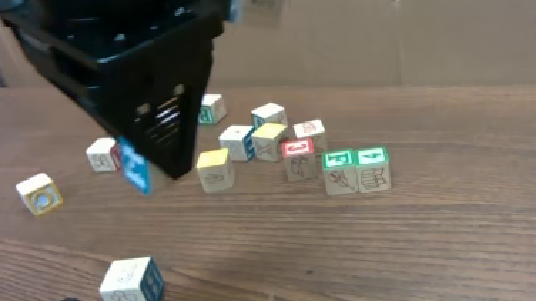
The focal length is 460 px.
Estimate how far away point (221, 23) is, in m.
0.221
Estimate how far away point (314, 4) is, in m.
0.626
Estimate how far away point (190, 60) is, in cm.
22.8
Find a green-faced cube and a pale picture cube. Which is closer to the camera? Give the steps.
Green-faced cube: at (341, 174), depth: about 42.6 cm
Pale picture cube: at (131, 287), depth: about 32.6 cm
Comparison: 32.6 < 42.6
Answer: pale picture cube
